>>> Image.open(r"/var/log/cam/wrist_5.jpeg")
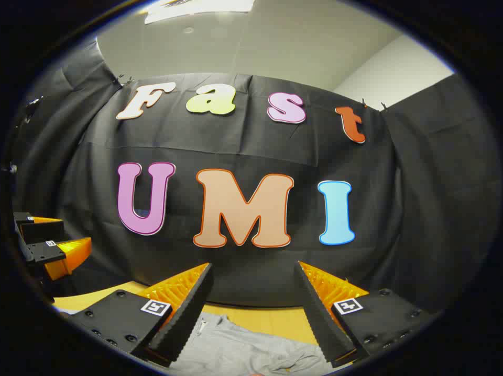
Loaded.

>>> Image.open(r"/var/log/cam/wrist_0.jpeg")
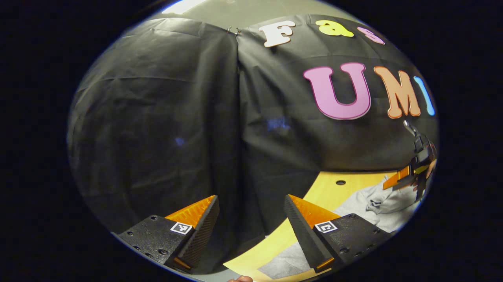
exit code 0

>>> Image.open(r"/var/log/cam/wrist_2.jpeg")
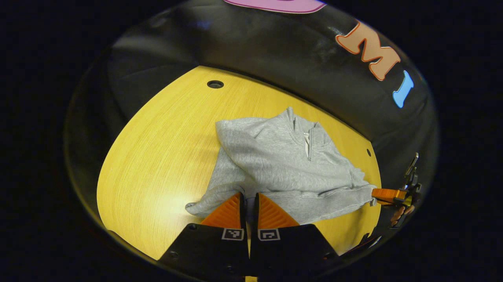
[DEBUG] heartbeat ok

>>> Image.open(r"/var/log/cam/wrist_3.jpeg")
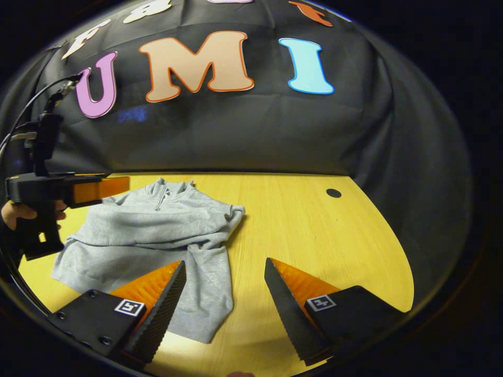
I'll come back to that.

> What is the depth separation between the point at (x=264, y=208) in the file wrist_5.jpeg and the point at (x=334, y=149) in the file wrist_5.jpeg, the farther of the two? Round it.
11 centimeters.
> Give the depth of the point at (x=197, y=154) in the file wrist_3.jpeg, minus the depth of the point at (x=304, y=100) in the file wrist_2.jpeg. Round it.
11 centimeters.
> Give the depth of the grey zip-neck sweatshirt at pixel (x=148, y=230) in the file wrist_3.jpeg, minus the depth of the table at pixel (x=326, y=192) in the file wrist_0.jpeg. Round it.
-16 centimeters.
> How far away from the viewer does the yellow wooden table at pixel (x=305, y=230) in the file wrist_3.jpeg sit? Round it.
37 centimeters.
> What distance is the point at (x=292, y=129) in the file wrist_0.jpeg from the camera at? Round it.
66 centimeters.
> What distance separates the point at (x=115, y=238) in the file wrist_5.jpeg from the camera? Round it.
53 centimeters.
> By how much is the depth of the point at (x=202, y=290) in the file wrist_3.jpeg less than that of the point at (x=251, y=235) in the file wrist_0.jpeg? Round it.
42 centimeters.
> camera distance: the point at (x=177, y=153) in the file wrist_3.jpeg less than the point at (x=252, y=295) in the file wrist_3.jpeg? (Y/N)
N.
